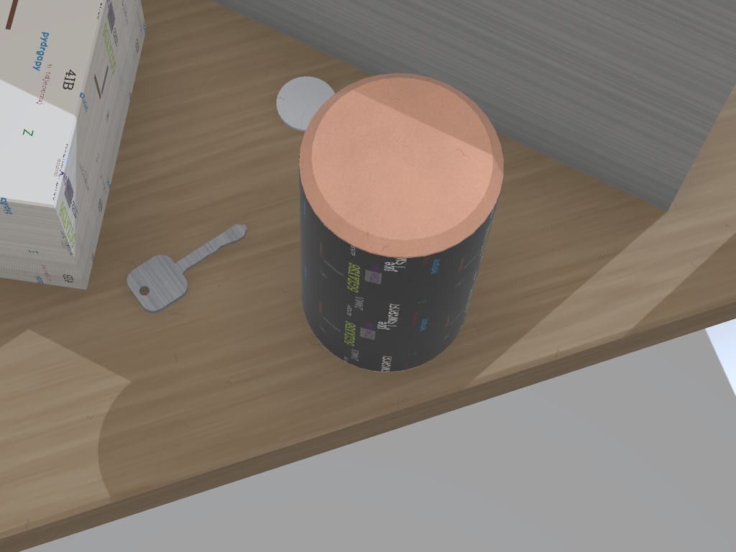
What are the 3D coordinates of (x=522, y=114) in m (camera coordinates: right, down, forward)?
(0.062, -0.065, 0.590)

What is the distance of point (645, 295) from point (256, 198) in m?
0.161

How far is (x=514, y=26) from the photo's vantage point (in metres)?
0.539

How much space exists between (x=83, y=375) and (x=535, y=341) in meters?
0.176

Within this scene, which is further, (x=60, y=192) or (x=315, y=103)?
(x=315, y=103)

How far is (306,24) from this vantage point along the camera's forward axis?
61.1 centimetres

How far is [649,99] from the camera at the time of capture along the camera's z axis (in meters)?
0.538

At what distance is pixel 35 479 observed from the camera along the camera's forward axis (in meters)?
0.550

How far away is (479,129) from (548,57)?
0.084 meters

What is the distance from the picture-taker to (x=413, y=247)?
460 millimetres

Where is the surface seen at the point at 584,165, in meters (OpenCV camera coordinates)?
(0.088, -0.045, 0.601)

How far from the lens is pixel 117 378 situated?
0.566m

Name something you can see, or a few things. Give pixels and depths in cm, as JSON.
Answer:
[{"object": "can", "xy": [394, 218], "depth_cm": 46.2}, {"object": "coin", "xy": [302, 100], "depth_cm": 61.3}]

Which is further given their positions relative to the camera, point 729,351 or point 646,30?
point 729,351

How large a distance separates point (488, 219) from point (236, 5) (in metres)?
0.204

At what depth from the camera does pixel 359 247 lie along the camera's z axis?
0.462 m

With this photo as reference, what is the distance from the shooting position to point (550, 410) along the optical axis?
1.307 metres
